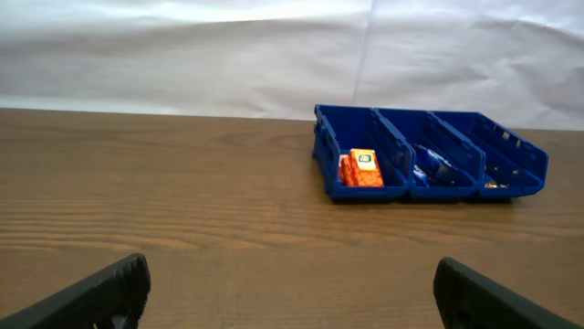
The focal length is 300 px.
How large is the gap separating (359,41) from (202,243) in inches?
17.66

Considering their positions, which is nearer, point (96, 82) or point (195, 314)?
point (195, 314)

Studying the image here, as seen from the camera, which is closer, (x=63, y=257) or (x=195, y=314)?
(x=195, y=314)

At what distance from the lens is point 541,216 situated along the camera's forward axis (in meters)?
0.411

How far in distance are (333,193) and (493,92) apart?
0.497m

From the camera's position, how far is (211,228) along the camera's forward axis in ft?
1.110

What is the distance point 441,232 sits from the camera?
1.201 ft

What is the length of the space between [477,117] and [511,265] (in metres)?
0.272

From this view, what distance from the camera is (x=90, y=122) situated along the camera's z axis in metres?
0.532

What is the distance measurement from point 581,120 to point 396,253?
0.703m

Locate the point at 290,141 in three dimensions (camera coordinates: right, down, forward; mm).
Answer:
(9, -44, 539)

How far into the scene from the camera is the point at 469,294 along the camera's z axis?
0.074m

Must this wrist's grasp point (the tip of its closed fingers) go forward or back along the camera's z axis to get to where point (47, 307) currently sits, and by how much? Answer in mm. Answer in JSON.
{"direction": "back", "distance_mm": 31}

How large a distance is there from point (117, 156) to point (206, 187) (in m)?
0.161

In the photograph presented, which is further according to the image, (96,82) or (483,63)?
(483,63)

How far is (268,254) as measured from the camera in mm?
315

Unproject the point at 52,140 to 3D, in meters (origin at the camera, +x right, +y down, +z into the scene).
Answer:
(-0.374, -0.040, 0.469)

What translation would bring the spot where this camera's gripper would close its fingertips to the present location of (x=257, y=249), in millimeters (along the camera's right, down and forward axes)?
(-30, 55, 223)

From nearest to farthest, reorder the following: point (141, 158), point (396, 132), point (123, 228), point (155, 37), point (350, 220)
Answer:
1. point (123, 228)
2. point (350, 220)
3. point (396, 132)
4. point (141, 158)
5. point (155, 37)

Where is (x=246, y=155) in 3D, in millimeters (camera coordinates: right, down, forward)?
(-63, -15, 481)

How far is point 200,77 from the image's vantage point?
1.820ft

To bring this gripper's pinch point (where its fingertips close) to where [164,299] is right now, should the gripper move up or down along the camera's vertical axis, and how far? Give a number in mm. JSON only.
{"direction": "down", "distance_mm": 84}

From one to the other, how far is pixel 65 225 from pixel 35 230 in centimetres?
2.7

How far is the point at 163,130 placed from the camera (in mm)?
530

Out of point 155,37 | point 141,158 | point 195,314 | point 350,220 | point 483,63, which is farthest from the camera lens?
point 483,63

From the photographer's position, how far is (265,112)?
0.604m

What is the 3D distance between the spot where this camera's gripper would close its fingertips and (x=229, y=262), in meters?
0.223
